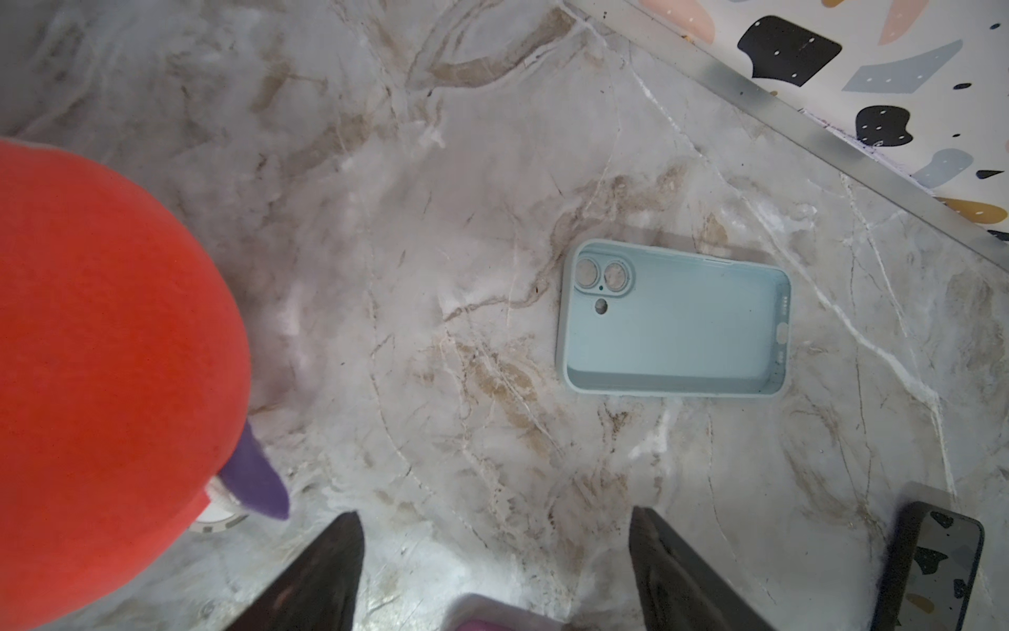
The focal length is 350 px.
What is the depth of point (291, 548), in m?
0.160
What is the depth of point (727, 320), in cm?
21.0
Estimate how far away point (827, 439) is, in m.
0.238
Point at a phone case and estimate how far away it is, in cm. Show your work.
Position in the image: (674, 322)
Opposite edges: (669, 395), (678, 251)
Size in the image = √((678 − 669)² + (395 − 251)²) = 144 px
Physical size ≈ 7.8 cm
Depth = focal length × physical size ÷ size in the image = 350 × 7.8 ÷ 144 = 19.0 cm
